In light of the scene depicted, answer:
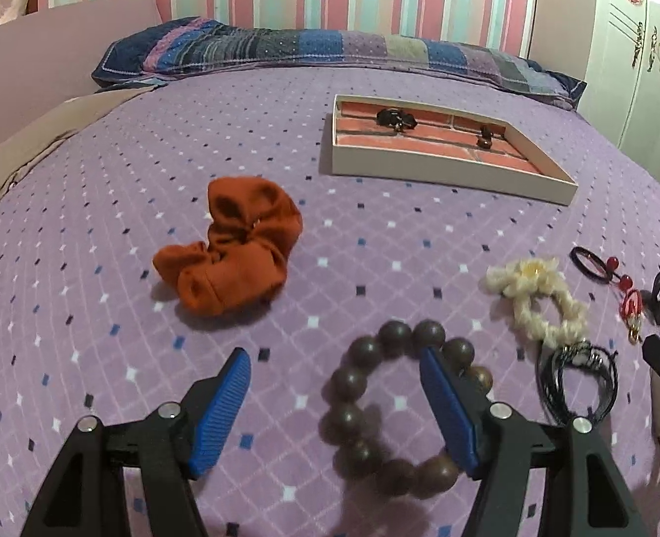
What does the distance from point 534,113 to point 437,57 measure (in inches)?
17.07

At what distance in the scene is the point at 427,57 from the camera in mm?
907

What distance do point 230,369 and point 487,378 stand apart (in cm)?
12.7

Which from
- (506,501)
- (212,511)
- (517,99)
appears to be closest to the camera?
(506,501)

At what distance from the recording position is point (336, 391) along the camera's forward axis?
14.6 centimetres

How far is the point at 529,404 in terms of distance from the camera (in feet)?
0.45

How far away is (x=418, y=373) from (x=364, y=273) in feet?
0.26

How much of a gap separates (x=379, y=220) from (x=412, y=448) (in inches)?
7.15

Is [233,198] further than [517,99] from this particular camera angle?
No

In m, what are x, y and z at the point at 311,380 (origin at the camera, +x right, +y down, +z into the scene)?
(-0.010, 0.060, 0.155)

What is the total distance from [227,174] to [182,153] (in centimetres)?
11.7

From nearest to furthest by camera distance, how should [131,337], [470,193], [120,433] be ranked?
1. [120,433]
2. [131,337]
3. [470,193]

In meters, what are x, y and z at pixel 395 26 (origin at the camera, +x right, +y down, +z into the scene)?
(0.357, -1.339, 1.272)

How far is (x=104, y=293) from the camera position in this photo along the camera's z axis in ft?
0.60

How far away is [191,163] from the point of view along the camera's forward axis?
1.105 ft

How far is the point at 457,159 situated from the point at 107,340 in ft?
1.16

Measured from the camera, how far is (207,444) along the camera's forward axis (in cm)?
6.8

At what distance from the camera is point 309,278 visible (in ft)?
0.67

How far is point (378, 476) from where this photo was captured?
0.11 m

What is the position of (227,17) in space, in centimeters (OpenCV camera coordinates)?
(-59.1, -143.8, 123.4)

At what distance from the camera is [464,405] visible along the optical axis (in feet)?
0.24

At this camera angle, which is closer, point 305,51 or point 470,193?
point 470,193

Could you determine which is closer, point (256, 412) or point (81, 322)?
point (256, 412)
